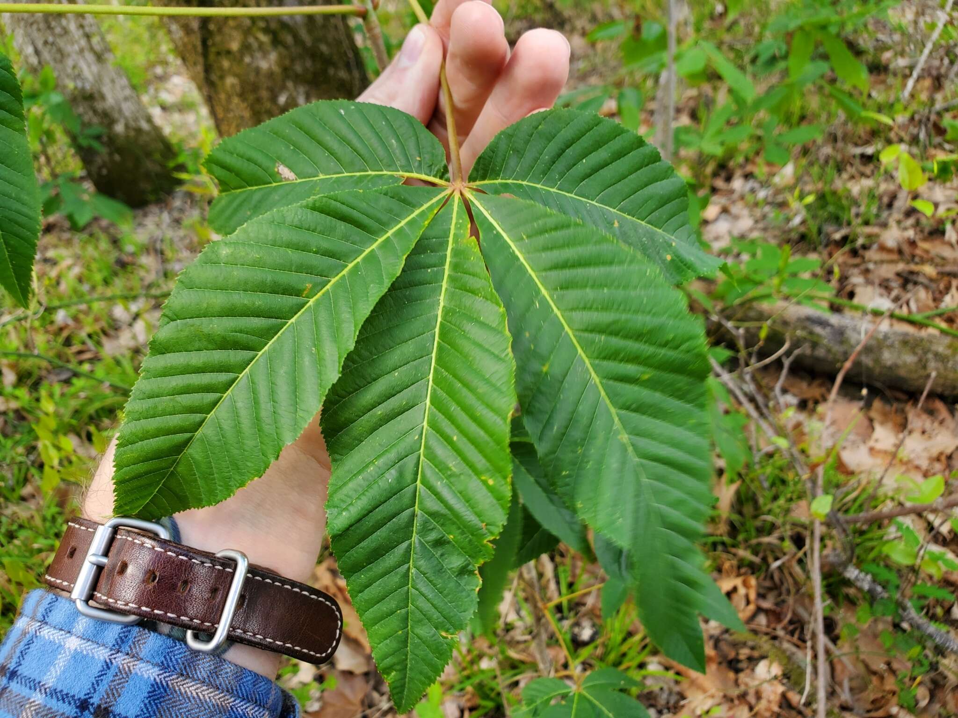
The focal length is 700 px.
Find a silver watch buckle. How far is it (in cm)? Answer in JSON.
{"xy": [98, 564], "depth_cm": 18.4}
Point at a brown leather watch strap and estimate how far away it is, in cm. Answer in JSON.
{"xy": [199, 591], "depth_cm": 18.7}
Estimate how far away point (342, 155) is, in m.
0.181
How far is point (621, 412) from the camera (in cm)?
14.9
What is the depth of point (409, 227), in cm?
16.0
